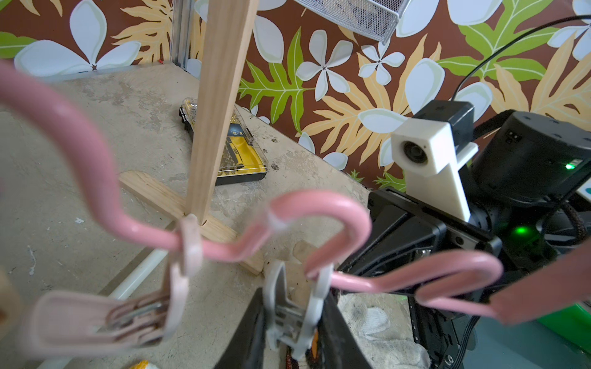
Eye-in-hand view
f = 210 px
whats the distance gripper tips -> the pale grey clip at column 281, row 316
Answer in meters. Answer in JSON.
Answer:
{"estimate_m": 0.014}
